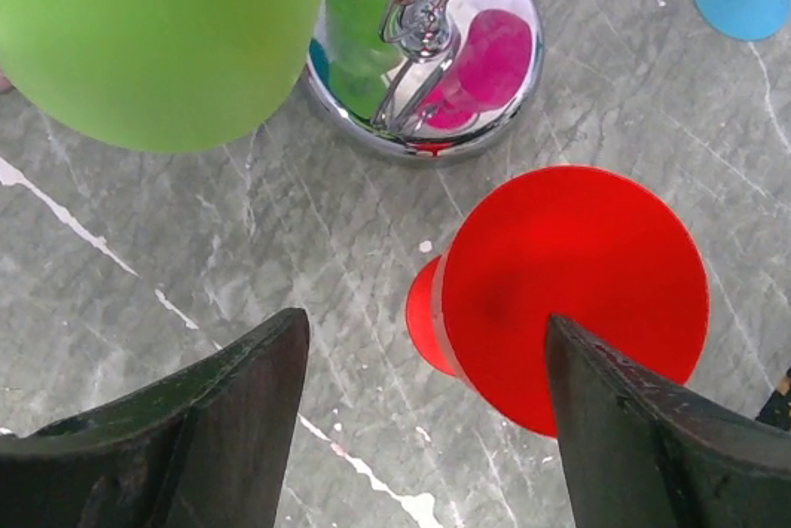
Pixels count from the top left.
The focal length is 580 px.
[request] Give me the width of the pink bottle located at x=486, y=75, please. In millimetres, please.
[reply] 38
[request] What distance separates the pink bottle located at x=486, y=75 from the camera (millimetres)?
[reply] 332
